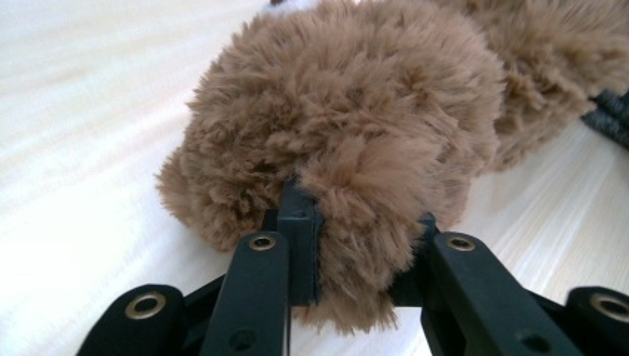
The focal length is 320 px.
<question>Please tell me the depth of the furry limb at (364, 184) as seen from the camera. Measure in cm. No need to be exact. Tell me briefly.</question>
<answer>The furry limb at (364, 184) is at a depth of 8 cm.</answer>
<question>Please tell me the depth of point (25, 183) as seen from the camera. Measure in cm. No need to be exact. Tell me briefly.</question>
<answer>Point (25, 183) is at a depth of 16 cm.</answer>
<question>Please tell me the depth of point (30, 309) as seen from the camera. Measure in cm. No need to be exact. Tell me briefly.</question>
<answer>Point (30, 309) is at a depth of 14 cm.</answer>
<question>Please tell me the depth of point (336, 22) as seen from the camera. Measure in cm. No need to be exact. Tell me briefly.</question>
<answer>Point (336, 22) is at a depth of 11 cm.</answer>
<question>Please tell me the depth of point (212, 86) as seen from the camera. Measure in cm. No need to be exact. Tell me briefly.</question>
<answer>Point (212, 86) is at a depth of 11 cm.</answer>
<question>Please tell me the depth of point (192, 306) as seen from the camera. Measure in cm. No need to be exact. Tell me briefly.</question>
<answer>Point (192, 306) is at a depth of 7 cm.</answer>
